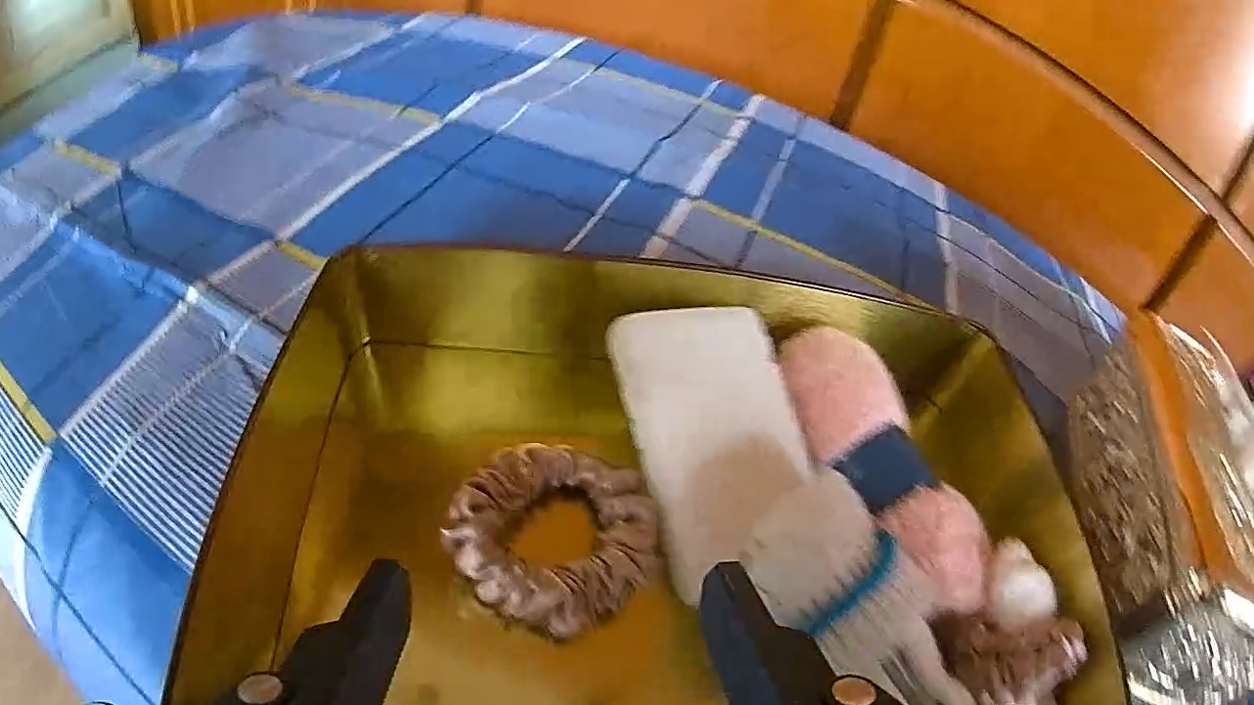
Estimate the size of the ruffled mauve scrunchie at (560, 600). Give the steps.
Physical size ~ 5.9 cm
Opposite edges: (490, 462), (622, 605)
Size in pixels = sqrt((622 - 490)**2 + (605 - 462)**2) = 195 px
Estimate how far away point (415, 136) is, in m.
0.354
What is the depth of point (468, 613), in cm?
18.0
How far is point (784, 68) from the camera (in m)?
0.445
